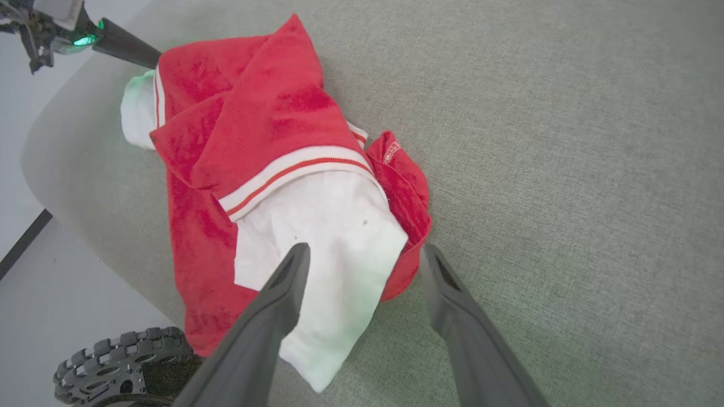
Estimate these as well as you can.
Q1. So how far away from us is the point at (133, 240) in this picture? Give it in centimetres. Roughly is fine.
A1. 25 centimetres

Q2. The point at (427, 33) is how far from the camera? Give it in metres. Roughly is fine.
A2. 0.24 metres

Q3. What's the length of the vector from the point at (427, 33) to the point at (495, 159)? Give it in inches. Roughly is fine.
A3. 5 inches

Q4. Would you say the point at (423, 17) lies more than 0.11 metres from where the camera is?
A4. yes

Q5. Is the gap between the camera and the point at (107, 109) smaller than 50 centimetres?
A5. yes

